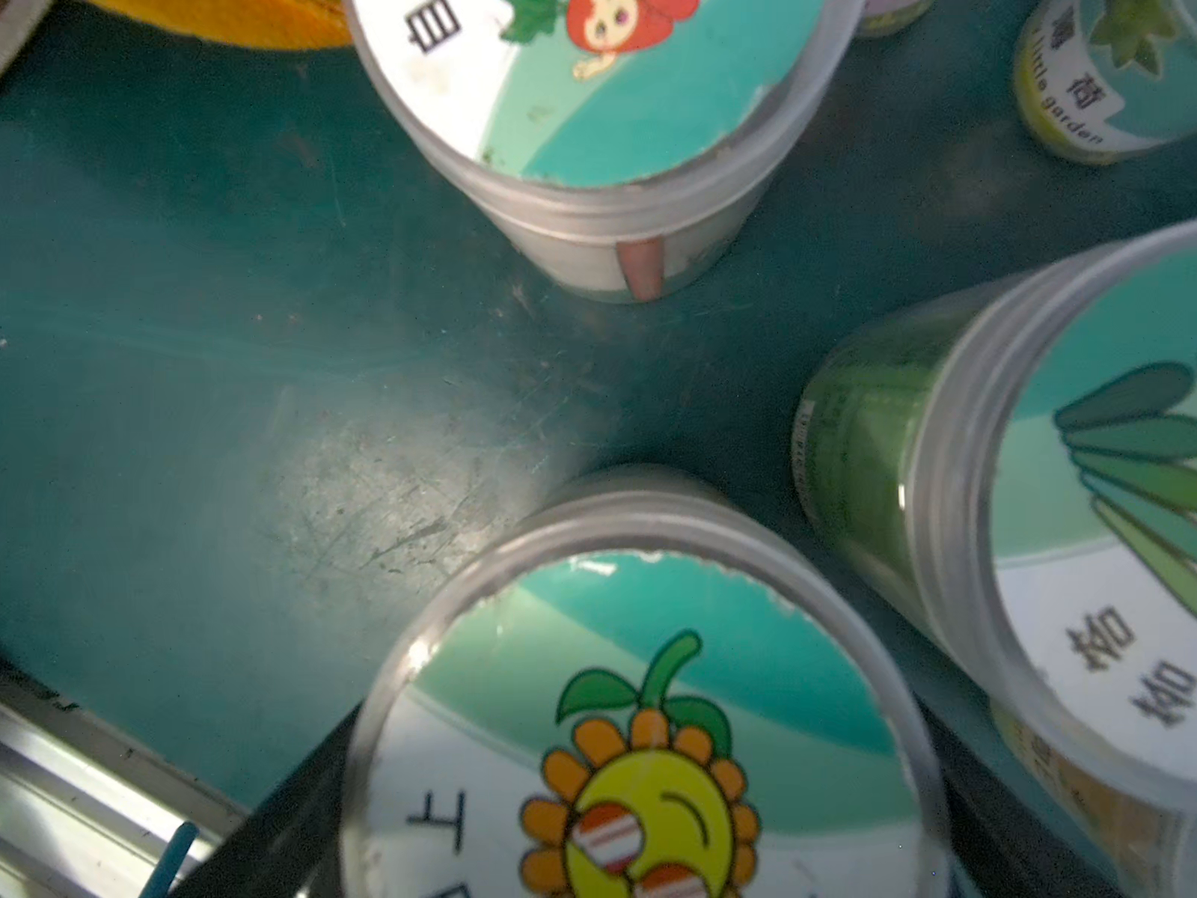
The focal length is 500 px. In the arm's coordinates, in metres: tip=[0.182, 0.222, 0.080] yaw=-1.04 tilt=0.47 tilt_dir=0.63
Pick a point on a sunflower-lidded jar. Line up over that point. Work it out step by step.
Sunflower-lidded jar: at (637, 700)
Going straight down, the gripper lands at: (633, 723)
Gap right in the image: about 0.000 m
Gap up in the image: about 0.021 m
Image right, in the arm's axes = (cos(yaw), sin(yaw)) = (cos(-1.04), sin(-1.04)) = (0.506, -0.862)
Image up, in the arm's axes = (-sin(yaw), cos(yaw)) = (0.862, 0.506)
Move = gap right * image right + gap up * image up = 0.000 * (0.506, -0.862) + 0.021 * (0.862, 0.506) = (0.018, 0.011) m
Target = tip + move = (0.182, 0.222) + (0.018, 0.011) = (0.200, 0.233) m
Distance to move = sqrt(0.018^2 + 0.011^2) = 0.021 m
Lined up to begin with (within 0.02 m)? 0.021 >= 0.02, so no
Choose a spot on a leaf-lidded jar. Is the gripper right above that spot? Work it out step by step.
Leaf-lidded jar: at (1173, 505)
Going straight down, the gripper lands at: (633, 723)
Gap right in the image: about 0.075 m
Gap up in the image: about 0.042 m
Image right, in the arm's axes = (cos(yaw), sin(yaw)) = (cos(-1.04), sin(-1.04)) = (0.506, -0.862)
Image up, in the arm's axes = (-sin(yaw), cos(yaw)) = (0.862, 0.506)
Move = gap right * image right + gap up * image up = 0.075 * (0.506, -0.862) + 0.042 * (0.862, 0.506) = (0.074, -0.043) m
Target = tip + move = (0.182, 0.222) + (0.074, -0.043) = (0.256, 0.179) m
Distance to move = sqrt(0.074^2 + (-0.043)^2) = 0.086 m
Lined up (within 0.02 m)? 0.086 >= 0.02, so no
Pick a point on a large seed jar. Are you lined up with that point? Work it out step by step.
Large seed jar: at (606, 94)
Going straight down, the gripper lands at: (633, 723)
Gap right in the image: about -0.005 m
Gap up in the image: about 0.098 m
Image right, in the arm's axes = (cos(yaw), sin(yaw)) = (cos(-1.04), sin(-1.04)) = (0.506, -0.862)
Image up, in the arm's axes = (-sin(yaw), cos(yaw)) = (0.862, 0.506)
Move = gap right * image right + gap up * image up = -0.005 * (0.506, -0.862) + 0.098 * (0.862, 0.506) = (0.082, 0.054) m
Target = tip + move = (0.182, 0.222) + (0.082, 0.054) = (0.264, 0.276) m
Distance to move = sqrt(0.082^2 + 0.054^2) = 0.098 m
Lined up (within 0.02 m)? 0.098 >= 0.02, so no
